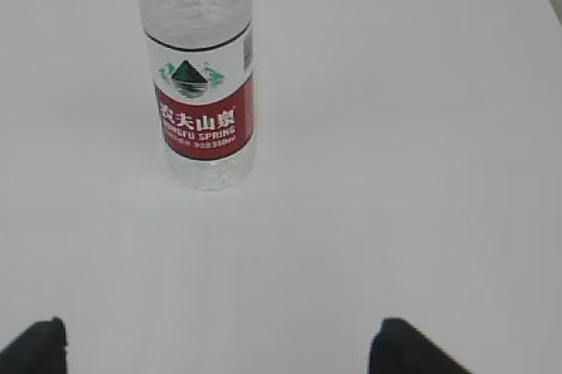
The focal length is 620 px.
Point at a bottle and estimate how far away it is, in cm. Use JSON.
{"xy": [198, 57], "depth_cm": 33.9}
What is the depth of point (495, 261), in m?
0.383
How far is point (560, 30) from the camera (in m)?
0.515
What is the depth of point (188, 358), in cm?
35.5
